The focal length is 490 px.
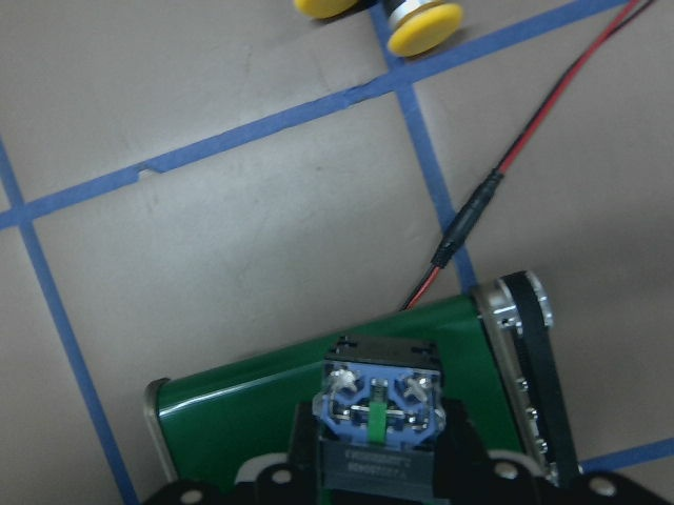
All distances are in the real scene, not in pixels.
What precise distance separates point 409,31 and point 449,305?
130 millimetres

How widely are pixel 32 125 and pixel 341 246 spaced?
0.197m

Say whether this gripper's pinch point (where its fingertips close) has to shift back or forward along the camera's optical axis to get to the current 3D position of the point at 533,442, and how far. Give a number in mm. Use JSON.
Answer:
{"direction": "forward", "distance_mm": 44}

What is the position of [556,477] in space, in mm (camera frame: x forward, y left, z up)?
(223, -99, -102)

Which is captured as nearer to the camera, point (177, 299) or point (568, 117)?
point (568, 117)

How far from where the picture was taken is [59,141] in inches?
11.34

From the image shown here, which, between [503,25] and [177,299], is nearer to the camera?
[503,25]

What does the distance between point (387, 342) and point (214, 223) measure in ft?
0.519

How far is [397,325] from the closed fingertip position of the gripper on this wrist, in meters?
0.059

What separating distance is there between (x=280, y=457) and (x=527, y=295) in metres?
0.124

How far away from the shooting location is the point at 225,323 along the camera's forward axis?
0.289 meters

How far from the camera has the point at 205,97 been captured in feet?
0.906

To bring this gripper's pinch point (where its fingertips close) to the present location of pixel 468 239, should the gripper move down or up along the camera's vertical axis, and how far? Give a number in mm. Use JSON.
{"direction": "up", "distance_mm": 66}

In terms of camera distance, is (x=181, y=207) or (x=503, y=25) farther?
(x=181, y=207)

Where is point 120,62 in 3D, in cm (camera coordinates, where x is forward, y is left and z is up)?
(27.9, 12.6, 11.0)

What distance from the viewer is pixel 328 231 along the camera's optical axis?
0.277 metres

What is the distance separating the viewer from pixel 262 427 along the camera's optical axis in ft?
0.711

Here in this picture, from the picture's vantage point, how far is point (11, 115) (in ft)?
0.949

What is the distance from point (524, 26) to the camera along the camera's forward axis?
0.837 ft

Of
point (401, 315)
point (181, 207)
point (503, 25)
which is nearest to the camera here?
point (401, 315)

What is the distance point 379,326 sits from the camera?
21.4 cm

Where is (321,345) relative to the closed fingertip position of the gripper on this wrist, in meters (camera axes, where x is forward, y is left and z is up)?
(0.056, 0.021, 0.017)

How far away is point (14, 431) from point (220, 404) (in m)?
0.188

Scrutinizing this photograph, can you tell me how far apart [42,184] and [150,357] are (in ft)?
0.400

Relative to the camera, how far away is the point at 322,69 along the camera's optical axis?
268 millimetres

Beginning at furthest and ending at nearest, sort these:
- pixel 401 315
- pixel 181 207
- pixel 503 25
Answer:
pixel 181 207 > pixel 503 25 > pixel 401 315

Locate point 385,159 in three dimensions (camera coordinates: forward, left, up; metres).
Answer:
(0.270, -0.025, 0.053)
